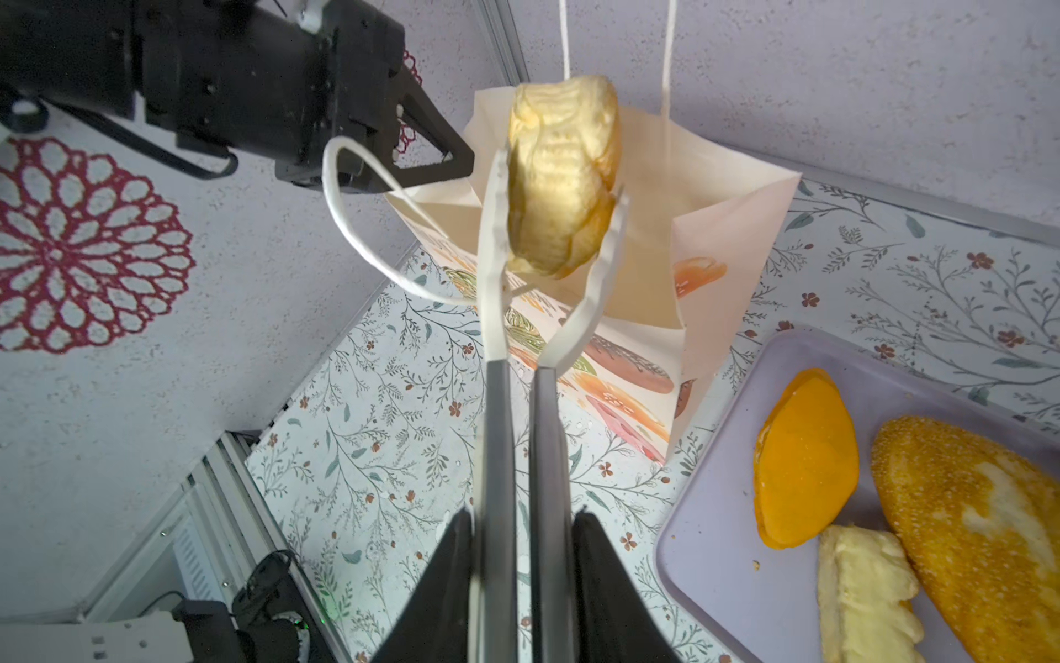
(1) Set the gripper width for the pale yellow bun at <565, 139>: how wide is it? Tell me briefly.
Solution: Just about 0.040 metres.
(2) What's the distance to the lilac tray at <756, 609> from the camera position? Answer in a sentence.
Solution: The depth is 0.305 metres.
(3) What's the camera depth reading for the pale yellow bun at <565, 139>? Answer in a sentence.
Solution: It's about 0.135 metres away.
